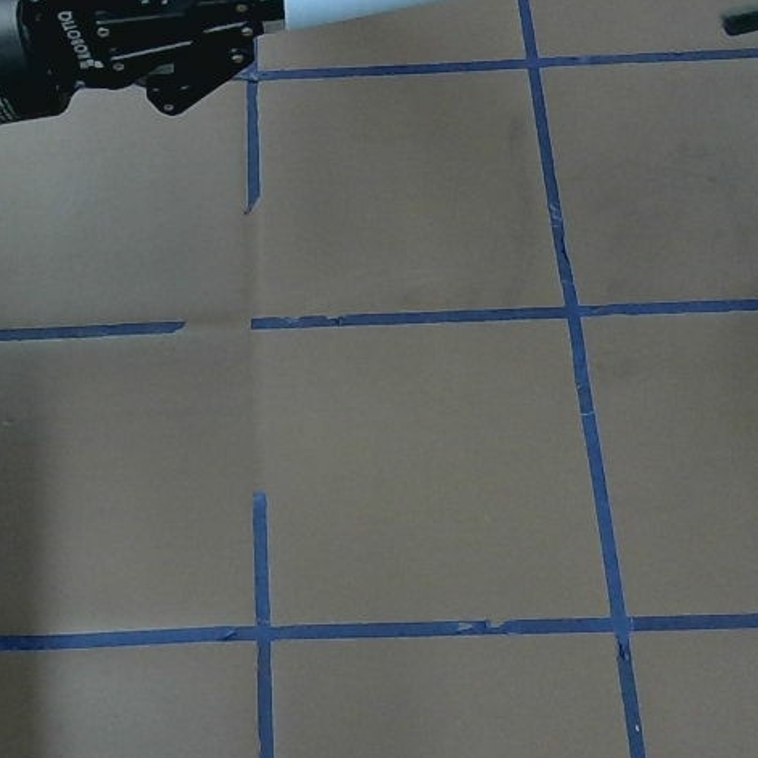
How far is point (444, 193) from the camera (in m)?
0.922
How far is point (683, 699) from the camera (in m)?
0.753
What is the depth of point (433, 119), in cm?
95.1
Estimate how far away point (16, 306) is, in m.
0.905
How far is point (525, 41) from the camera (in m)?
0.985
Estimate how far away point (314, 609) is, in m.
0.793
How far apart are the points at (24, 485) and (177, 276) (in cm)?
20.6
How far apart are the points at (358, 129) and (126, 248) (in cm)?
22.1
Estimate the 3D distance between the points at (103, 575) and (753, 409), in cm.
49.4
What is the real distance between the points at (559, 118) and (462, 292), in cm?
18.7
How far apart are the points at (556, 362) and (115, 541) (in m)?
0.359
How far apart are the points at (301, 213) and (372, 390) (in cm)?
16.2
